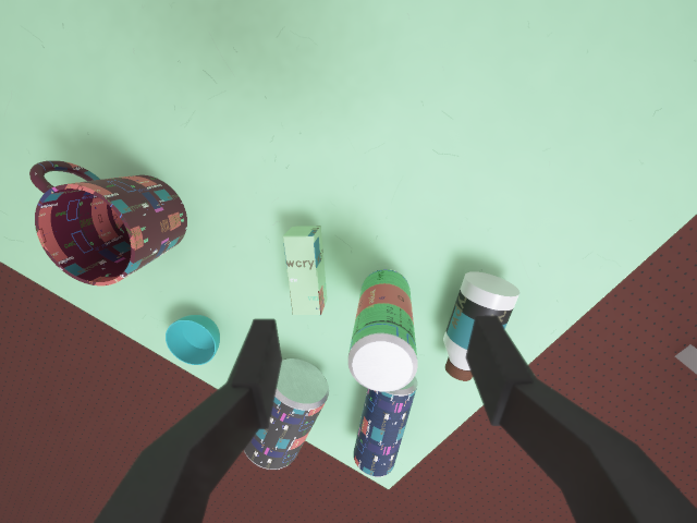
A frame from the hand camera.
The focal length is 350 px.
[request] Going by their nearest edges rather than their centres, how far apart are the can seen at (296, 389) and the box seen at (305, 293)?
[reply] 7.5 cm
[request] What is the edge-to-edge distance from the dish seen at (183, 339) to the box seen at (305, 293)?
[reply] 10.8 cm
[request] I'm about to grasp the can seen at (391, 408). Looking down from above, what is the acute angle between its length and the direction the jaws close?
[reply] 80 deg
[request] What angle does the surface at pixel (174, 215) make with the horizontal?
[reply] 87 deg
